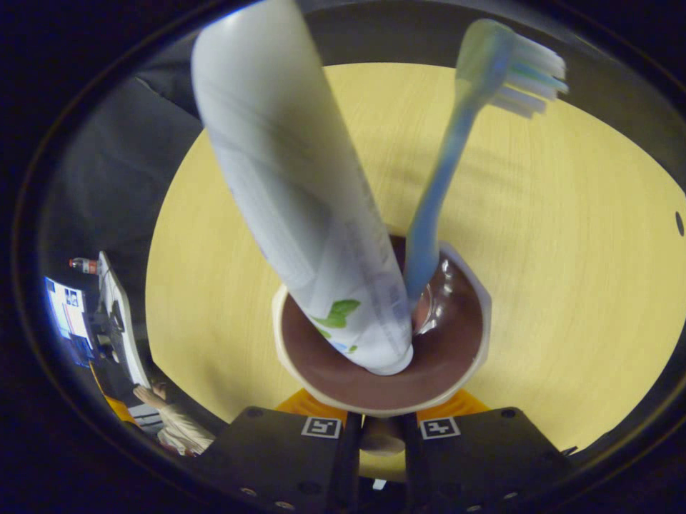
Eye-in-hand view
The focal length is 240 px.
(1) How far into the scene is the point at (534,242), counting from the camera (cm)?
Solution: 16.6 cm.
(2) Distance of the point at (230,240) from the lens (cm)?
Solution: 26.9 cm.
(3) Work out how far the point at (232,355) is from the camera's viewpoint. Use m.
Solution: 0.255 m.
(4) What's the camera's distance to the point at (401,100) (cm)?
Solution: 22.9 cm.
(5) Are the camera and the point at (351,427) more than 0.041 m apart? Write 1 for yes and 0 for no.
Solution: 1
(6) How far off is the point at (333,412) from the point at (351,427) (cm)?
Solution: 1.3 cm.
